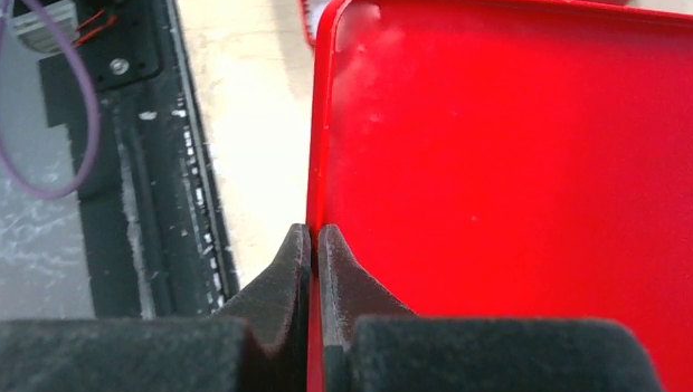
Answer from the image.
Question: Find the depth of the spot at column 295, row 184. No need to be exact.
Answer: Around 39 cm

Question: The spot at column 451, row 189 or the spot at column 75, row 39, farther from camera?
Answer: The spot at column 75, row 39

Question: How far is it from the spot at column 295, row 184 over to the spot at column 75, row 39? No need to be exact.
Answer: Around 24 cm

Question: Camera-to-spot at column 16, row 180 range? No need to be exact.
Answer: Around 41 cm

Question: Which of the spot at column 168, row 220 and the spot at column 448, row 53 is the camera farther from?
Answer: The spot at column 168, row 220

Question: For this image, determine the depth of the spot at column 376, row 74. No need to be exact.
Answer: Around 15 cm

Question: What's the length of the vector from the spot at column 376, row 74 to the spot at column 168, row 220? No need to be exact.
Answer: Around 30 cm

